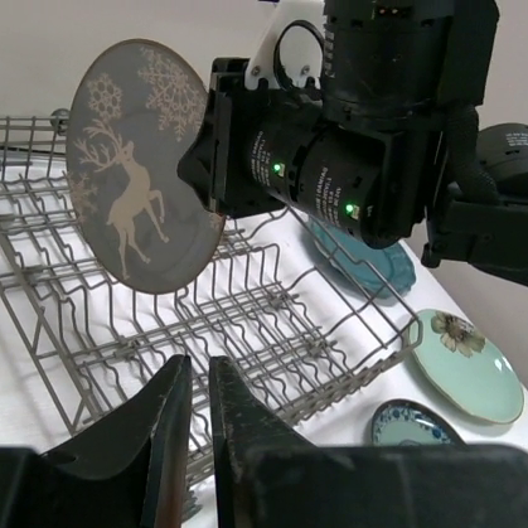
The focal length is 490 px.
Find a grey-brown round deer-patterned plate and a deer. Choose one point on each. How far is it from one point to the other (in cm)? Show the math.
Grey-brown round deer-patterned plate: at (148, 229), depth: about 42.7 cm
Deer: at (136, 198), depth: about 42.9 cm
Offset across the image: about 3.0 cm
Depth offset = 42.9 - 42.7 = 0.2 cm
Distance = sqrt(offset across the image^2 + depth offset^2) = sqrt(3.0^2 + 0.2^2) = 3.0 cm
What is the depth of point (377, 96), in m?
0.219
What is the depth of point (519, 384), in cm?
73.7
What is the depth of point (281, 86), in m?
0.301
